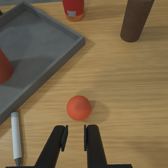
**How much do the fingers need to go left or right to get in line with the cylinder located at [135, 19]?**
Around 3.9 in to the right.

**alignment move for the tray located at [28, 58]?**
4.4 in to the left and 3.3 in up to line up with the tray.

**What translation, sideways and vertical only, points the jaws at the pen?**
Move 3.9 in to the left and 1.8 in down to align with the pen.

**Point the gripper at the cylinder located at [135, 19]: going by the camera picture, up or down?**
Up from the camera's view.

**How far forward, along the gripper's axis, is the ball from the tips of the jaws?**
2.1 in.

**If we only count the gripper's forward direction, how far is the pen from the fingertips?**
About 2.5 in, forward only.

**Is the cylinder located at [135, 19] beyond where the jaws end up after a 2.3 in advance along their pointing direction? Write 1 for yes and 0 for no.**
1

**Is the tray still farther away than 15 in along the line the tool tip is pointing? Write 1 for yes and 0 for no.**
0

